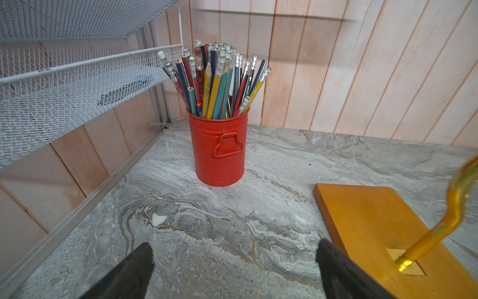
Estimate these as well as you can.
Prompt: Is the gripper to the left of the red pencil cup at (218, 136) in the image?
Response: nope

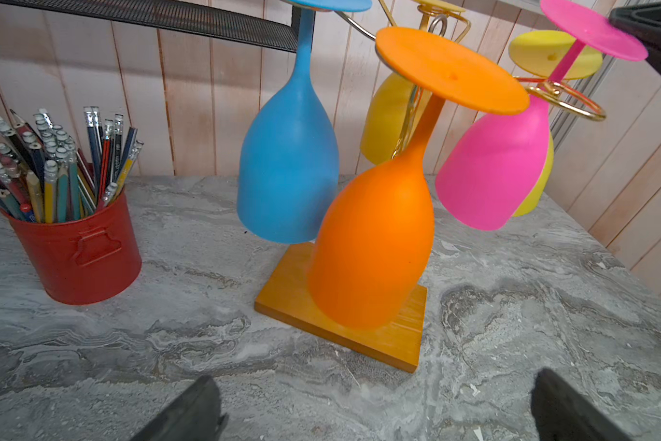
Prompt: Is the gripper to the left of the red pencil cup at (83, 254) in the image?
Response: nope

